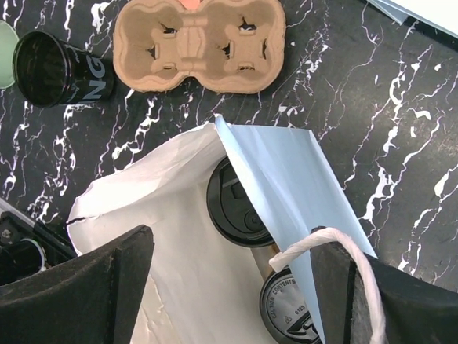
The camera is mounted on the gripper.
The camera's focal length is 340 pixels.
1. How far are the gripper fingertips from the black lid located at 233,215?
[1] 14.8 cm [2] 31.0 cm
[1] 14.8 cm
